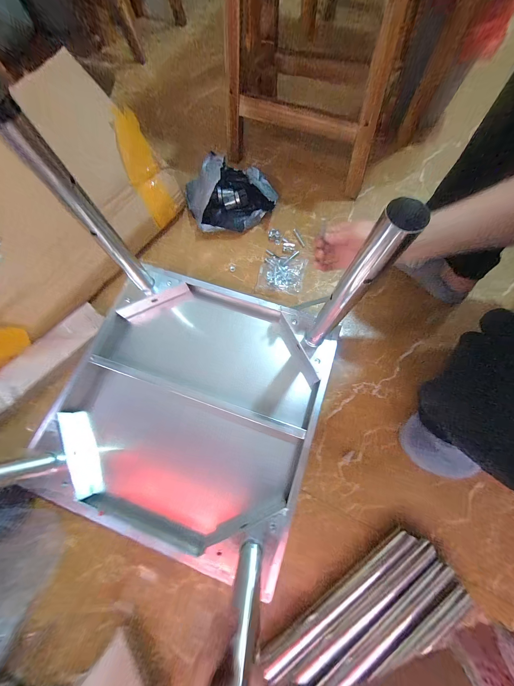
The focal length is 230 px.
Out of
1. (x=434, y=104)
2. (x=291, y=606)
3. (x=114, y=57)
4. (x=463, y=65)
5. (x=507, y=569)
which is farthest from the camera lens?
(x=114, y=57)

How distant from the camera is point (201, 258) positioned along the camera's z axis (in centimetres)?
62.1

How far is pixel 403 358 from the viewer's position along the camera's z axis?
0.503 meters

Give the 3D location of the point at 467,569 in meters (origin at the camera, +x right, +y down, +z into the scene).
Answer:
(0.348, 0.373, 0.383)

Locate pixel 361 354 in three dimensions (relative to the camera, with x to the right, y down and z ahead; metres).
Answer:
(0.230, 0.024, 0.512)

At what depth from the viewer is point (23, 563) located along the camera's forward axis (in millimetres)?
371

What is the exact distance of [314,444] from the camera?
451 millimetres

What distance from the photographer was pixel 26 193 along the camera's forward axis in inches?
17.34

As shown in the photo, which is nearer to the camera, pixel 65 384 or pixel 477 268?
pixel 477 268

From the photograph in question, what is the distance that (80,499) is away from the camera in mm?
413

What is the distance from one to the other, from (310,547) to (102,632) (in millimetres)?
352

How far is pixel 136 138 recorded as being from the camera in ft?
1.706

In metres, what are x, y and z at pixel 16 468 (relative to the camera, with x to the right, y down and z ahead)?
(-0.379, 0.197, 0.366)

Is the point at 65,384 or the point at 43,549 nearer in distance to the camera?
the point at 43,549

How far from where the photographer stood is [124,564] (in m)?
0.402

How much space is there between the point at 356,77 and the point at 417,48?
0.139 metres

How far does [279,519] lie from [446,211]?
51.7cm

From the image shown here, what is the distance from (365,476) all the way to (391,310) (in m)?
0.352

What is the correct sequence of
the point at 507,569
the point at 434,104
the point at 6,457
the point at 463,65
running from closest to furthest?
1. the point at 507,569
2. the point at 6,457
3. the point at 463,65
4. the point at 434,104

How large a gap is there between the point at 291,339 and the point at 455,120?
894 millimetres

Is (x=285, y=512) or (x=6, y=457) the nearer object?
(x=285, y=512)

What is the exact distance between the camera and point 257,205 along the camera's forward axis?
611mm

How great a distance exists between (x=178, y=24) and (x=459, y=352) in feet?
5.129
